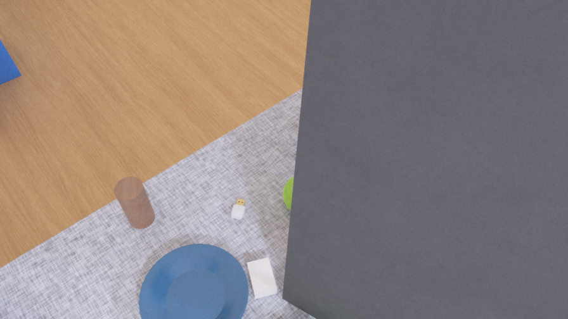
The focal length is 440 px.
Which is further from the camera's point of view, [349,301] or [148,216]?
[148,216]

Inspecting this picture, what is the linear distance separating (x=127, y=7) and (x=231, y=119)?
84.4 centimetres

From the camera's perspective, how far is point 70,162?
1478 millimetres

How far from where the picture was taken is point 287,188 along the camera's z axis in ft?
2.118

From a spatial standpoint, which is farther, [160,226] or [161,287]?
[160,226]

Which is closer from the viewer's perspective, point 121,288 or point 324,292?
point 324,292

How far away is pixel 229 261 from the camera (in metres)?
0.608

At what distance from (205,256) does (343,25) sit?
46.1cm

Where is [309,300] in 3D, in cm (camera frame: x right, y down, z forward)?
(3.2, 17.7, 54.7)

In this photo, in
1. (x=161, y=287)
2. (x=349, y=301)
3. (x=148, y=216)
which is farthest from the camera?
(x=148, y=216)

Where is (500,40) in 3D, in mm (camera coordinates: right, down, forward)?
(94, -52, 191)

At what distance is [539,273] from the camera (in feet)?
0.935

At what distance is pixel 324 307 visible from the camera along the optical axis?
0.536 m

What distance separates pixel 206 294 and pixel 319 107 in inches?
15.66

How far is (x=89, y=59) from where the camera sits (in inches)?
70.24

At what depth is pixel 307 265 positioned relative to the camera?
18.61 inches

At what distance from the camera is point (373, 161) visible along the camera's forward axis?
0.293 metres

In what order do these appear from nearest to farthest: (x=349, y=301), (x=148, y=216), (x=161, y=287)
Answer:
(x=349, y=301), (x=161, y=287), (x=148, y=216)

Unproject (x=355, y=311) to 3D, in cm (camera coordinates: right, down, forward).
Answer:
(8.0, 17.1, 49.3)

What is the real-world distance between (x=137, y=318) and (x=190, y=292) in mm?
74

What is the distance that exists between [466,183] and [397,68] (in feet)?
0.282

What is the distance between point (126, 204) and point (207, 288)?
15.9cm

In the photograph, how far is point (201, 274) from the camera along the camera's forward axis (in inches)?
23.95
